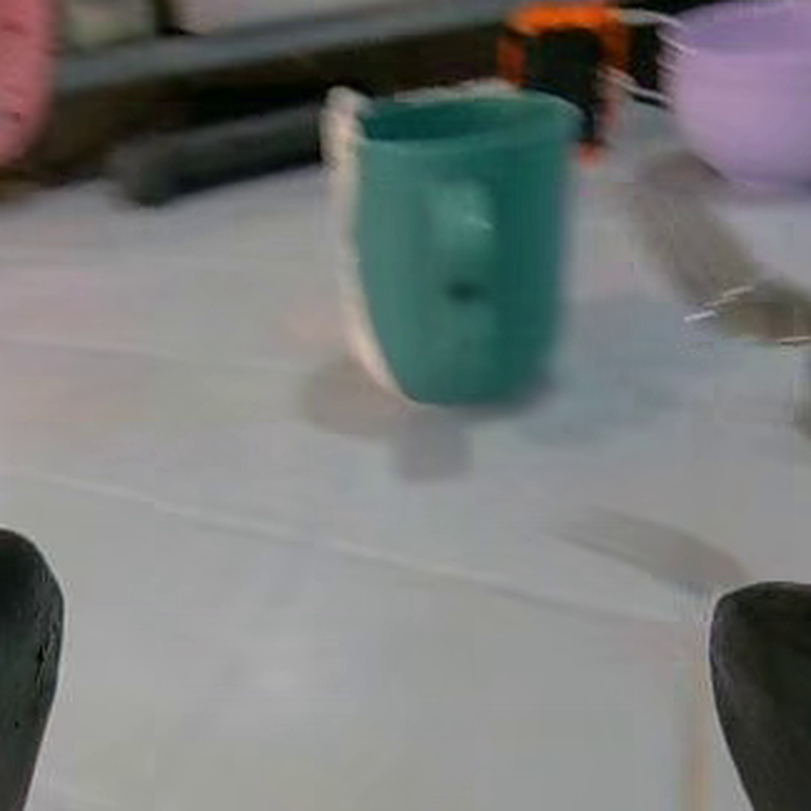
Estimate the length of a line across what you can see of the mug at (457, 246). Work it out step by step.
Physical span ≈ 7.2 cm
Endpoints: (343, 254), (567, 240)
Span in pixels = √((567 - 343)² + (254 - 240)²) = 224 px
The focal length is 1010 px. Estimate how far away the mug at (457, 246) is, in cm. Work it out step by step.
Distance = focal length × physical span / span in pixels = 1010 × 7.2 / 224 = 32.5 cm
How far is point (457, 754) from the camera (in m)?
0.216
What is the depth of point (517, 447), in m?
0.326
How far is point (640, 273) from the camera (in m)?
0.444
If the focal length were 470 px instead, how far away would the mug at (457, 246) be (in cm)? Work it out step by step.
Distance = focal length × physical span / span in pixels = 470 × 7.2 / 224 = 15.1 cm
